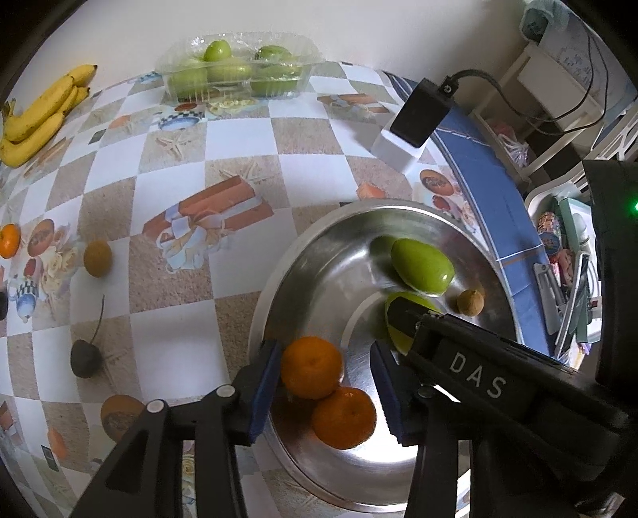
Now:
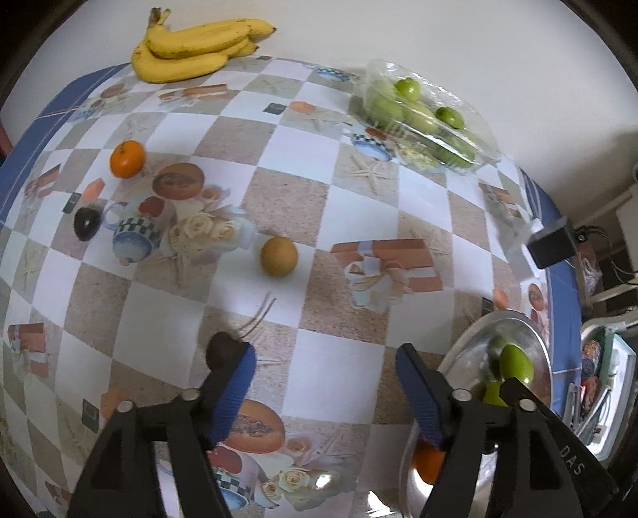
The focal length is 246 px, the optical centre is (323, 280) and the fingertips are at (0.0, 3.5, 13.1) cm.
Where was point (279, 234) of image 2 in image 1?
[102, 239]
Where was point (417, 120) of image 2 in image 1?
[226, 73]
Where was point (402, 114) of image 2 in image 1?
[206, 76]
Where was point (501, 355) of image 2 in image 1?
[393, 257]
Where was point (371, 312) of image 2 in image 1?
[189, 271]
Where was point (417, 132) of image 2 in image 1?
[224, 83]
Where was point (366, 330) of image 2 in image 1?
[189, 291]
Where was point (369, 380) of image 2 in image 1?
[209, 342]
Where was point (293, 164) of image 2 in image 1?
[108, 175]
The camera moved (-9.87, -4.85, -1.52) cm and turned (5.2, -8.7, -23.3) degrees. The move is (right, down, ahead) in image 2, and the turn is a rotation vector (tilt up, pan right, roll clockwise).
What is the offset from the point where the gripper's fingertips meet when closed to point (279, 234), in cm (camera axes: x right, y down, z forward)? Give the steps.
Match in image 1: (102, 239)
Lens distortion: too large to triangulate
Estimated depth ≈ 18.1 cm
Right of the camera = (x - centre x) * depth / focal length = (279 - 323) * 18.1 / 246 = -3.2 cm
Down from the camera = (y - centre y) * depth / focal length = (234 - 280) * 18.1 / 246 = -3.4 cm
Offset = (right, down, depth) - fingertips = (-3.2, -3.4, 18.1) - (0.0, 3.5, 13.1) = (-3.2, -6.9, 5.0) cm
Between the fingers? no
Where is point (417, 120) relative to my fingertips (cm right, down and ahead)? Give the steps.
Match in image 1: (226, 73)
Lens distortion: too large to triangulate
Estimated depth ≈ 21.3 cm
Right of the camera ≈ 10.4 cm
Down from the camera ≈ -17.7 cm
Offset = (right, down, depth) - fingertips = (10.4, -17.7, 21.3) - (0.0, 3.5, 13.1) = (10.4, -21.2, 8.2) cm
Between the fingers? no
